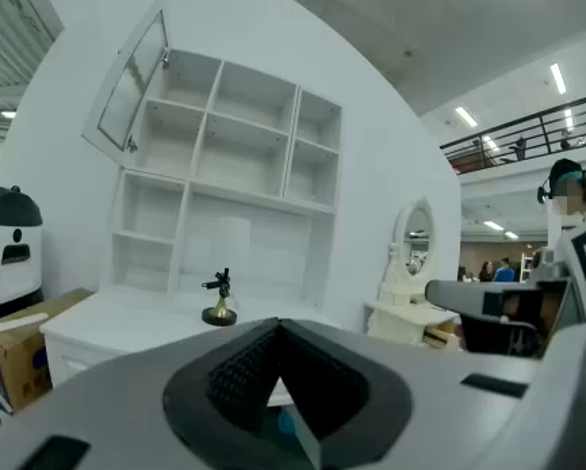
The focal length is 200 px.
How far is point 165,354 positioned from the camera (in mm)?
65

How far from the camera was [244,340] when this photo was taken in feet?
0.281

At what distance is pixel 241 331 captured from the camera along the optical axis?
96mm

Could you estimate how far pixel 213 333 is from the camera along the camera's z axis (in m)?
0.090

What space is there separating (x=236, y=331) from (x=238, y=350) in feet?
0.068

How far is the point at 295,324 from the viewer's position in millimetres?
104

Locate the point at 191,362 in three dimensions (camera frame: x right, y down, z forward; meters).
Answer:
(-0.035, 0.047, 0.063)

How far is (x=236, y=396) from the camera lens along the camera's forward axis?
7.1cm

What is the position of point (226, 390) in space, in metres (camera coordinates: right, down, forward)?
(-0.023, 0.059, 0.065)

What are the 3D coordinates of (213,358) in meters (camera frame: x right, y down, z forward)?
(-0.029, 0.046, 0.068)

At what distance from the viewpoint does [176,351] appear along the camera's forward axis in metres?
0.069

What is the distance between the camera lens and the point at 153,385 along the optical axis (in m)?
0.047

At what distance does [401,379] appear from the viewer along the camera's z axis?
0.056 m
